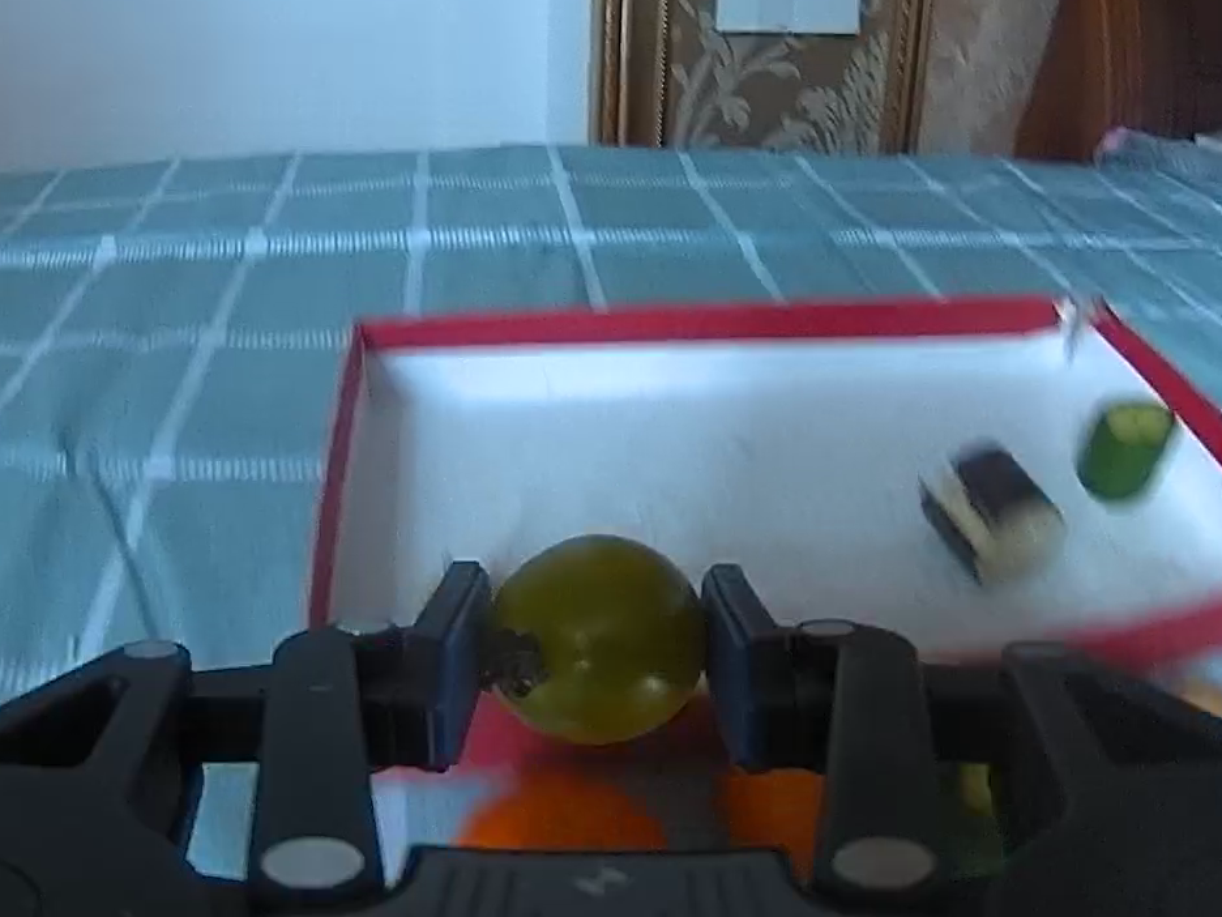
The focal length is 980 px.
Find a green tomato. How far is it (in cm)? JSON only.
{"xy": [601, 639], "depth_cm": 13.5}
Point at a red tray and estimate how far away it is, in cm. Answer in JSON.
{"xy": [1201, 436], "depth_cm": 32.5}
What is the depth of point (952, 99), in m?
1.137
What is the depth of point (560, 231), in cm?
53.7
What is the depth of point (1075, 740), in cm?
7.4
